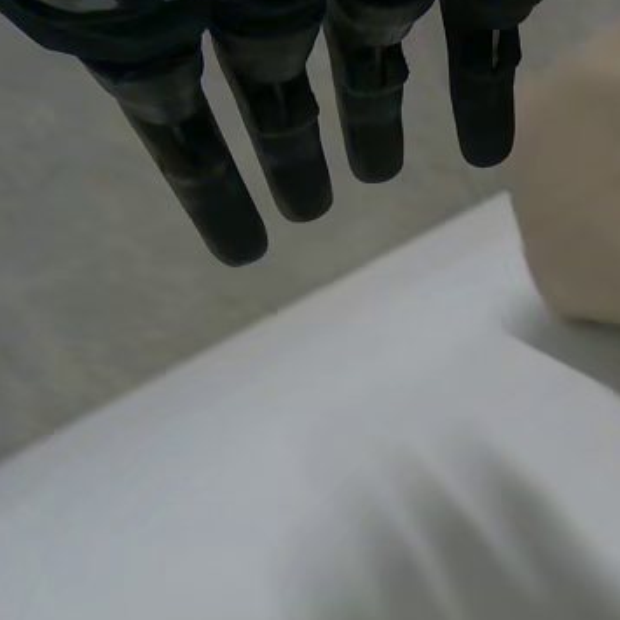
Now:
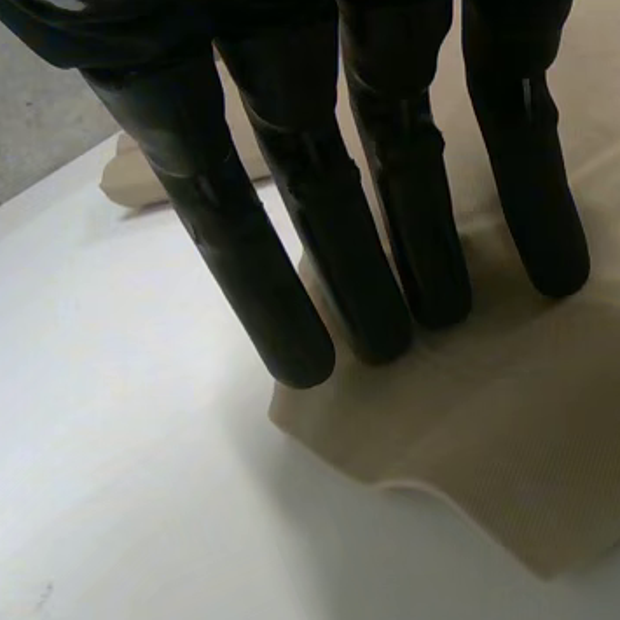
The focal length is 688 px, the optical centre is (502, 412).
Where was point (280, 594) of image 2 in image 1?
out of view
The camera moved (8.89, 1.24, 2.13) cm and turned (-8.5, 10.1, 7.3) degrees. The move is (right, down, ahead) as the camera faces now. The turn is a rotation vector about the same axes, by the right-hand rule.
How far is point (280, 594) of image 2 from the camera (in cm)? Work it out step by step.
Same point in image 1: out of view, so can't triangulate
Depth ≈ 13.3 cm
